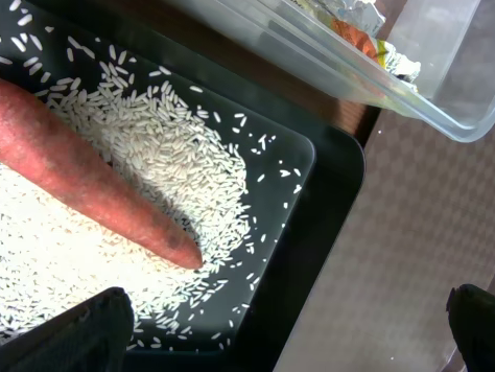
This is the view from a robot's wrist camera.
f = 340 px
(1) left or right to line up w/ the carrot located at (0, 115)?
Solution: left
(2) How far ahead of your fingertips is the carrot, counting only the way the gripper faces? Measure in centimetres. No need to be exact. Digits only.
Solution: 5
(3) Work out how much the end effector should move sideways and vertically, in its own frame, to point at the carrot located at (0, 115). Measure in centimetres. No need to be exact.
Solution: 11 to the left, then 4 up
